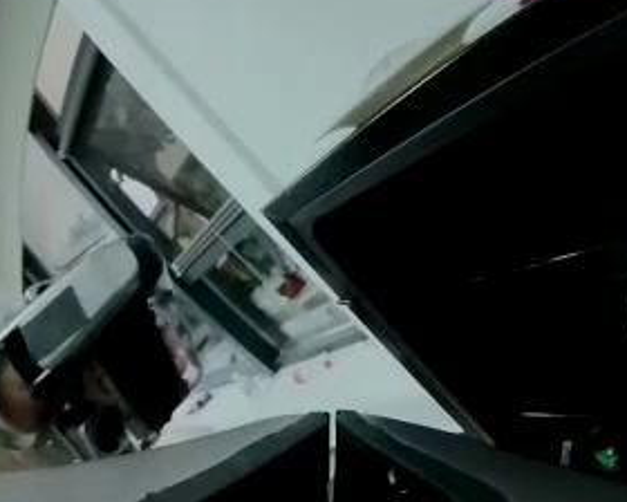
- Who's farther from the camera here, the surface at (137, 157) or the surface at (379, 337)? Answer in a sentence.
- The more distant is the surface at (137, 157).
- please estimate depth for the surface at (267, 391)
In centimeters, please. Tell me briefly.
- Approximately 151 cm.
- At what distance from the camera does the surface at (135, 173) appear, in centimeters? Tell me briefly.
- 132 cm.
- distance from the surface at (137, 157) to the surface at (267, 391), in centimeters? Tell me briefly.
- Around 117 cm.
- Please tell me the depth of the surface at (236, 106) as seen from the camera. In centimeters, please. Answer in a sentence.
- It's 65 cm away.
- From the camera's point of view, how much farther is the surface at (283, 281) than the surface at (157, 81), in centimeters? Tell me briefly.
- About 72 cm further away.
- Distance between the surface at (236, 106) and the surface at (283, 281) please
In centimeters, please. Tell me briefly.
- 84 cm or so.
